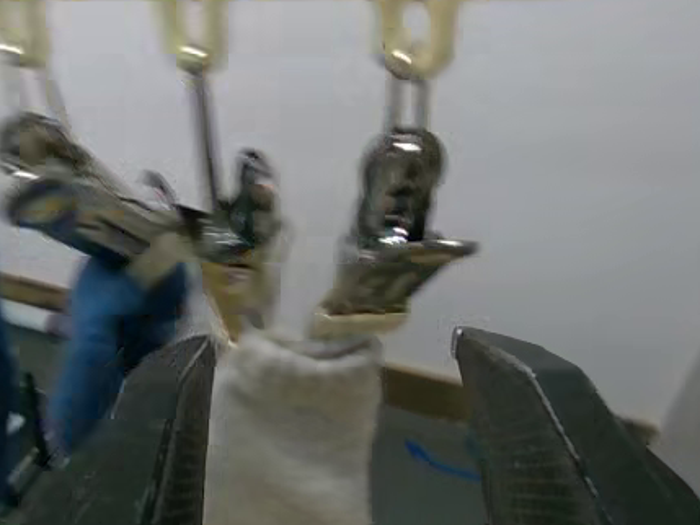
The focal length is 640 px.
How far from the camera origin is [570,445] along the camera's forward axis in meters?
0.07

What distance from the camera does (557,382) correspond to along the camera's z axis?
0.08 metres

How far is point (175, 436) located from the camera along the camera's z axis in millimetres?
70

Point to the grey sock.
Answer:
(289, 499)

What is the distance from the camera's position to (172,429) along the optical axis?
70 millimetres

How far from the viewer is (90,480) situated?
0.06m
